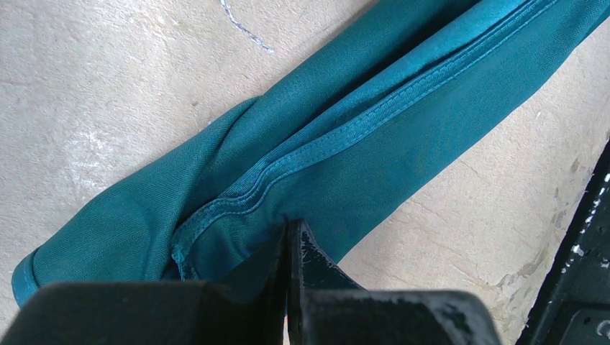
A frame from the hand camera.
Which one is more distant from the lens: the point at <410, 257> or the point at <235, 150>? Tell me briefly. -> The point at <410, 257> is further.
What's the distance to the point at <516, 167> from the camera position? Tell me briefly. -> Roughly 0.182 metres from the viewpoint.
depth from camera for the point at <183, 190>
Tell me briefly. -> Somewhere near 0.127 metres.
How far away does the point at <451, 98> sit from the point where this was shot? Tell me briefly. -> 0.145 metres.
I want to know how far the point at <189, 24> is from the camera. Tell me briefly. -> Roughly 0.122 metres from the viewpoint.
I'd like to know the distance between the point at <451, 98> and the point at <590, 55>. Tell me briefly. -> 0.102 metres or so.
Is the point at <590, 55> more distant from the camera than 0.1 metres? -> Yes
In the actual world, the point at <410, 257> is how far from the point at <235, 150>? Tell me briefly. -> Close to 0.119 metres.
